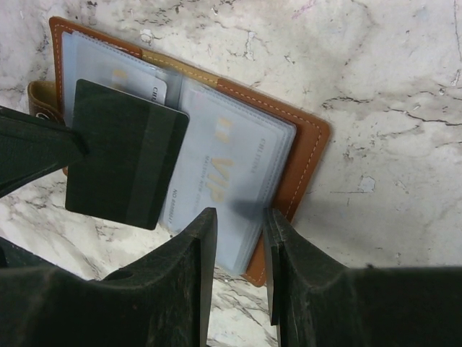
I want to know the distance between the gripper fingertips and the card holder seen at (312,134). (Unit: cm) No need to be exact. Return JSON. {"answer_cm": 5}
